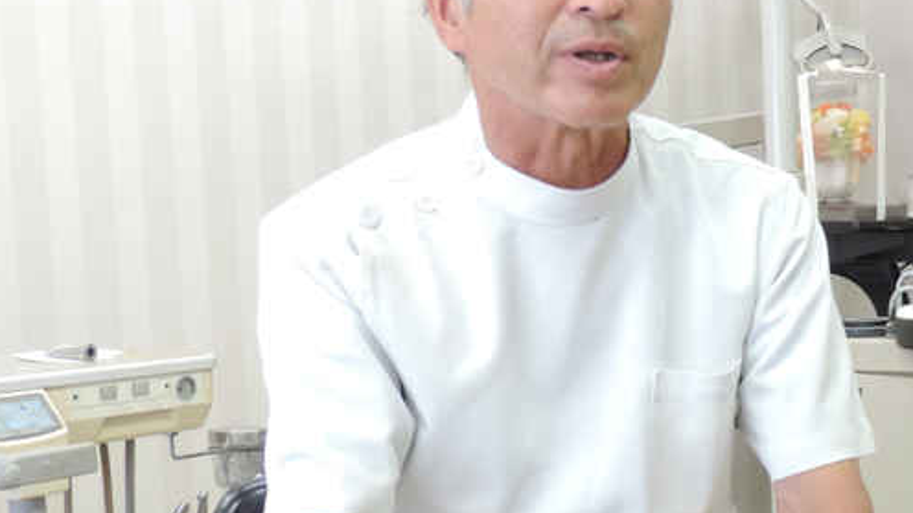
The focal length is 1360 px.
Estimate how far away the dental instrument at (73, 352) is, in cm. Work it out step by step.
Edges: (48, 352), (98, 352)
Actual size ≈ 6.3 cm
Size in pixels = 98 - 48 = 50 px
Depth = focal length * actual size / size in pixels = 1360 * 6.3 / 50 = 171.4 cm
